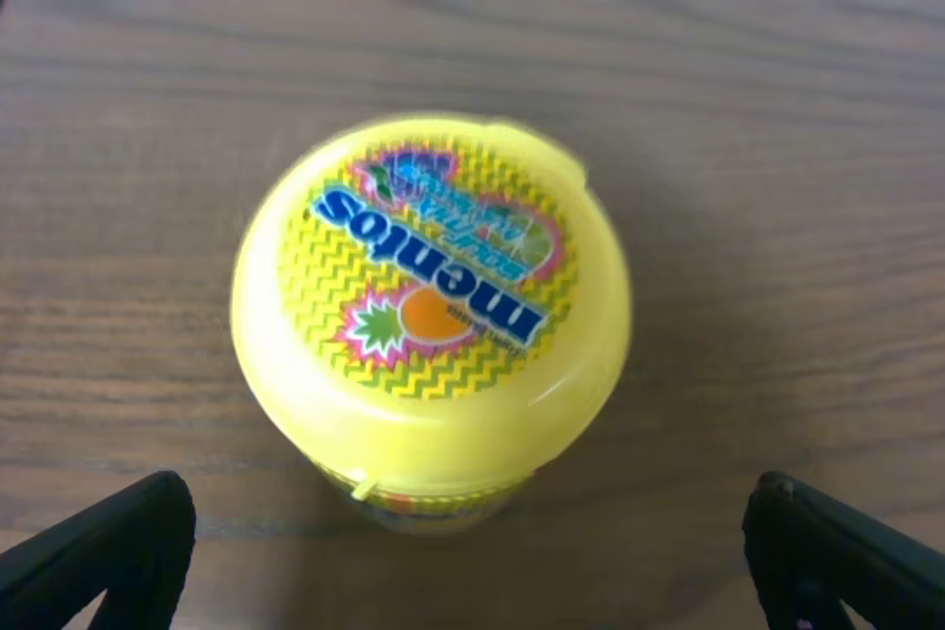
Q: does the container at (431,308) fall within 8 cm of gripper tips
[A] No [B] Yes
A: [B] Yes
